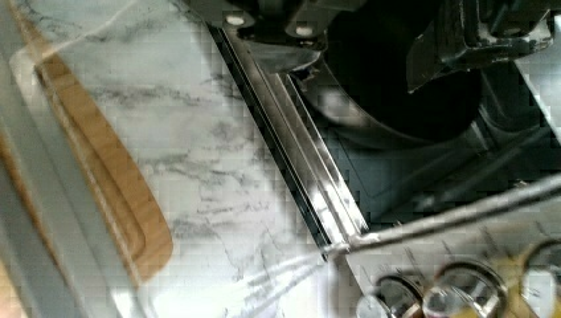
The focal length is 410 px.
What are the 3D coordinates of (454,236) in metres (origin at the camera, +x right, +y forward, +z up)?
(0.092, 0.225, -0.045)

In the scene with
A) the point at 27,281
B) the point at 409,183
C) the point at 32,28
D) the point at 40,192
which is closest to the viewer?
the point at 40,192

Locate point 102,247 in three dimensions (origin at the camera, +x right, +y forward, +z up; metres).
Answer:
(-0.083, 0.185, -0.042)

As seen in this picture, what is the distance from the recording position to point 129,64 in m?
0.299

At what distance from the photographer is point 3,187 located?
219 millimetres

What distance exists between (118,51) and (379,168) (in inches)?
8.70

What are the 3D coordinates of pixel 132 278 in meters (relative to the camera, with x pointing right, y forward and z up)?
(-0.072, 0.192, -0.058)

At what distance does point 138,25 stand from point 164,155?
0.348 feet

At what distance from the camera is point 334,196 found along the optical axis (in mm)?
291

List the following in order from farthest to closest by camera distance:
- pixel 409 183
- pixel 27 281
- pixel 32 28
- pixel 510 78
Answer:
pixel 510 78 > pixel 409 183 > pixel 32 28 > pixel 27 281

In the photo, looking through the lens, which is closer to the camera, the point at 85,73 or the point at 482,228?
the point at 482,228

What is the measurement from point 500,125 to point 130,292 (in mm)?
374

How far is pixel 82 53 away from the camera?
11.27 inches

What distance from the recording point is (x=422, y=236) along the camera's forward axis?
0.240m

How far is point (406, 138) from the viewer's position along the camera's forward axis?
0.268 meters

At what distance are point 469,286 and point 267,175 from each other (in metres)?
0.163

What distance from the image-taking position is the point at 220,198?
29.8 cm

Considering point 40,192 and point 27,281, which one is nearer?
point 40,192

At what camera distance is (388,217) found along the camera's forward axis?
293 mm

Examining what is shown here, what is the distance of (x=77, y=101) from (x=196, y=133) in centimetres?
8.2

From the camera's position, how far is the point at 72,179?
18.7cm

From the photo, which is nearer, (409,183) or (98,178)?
(98,178)

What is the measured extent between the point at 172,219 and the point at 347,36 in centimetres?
20.5
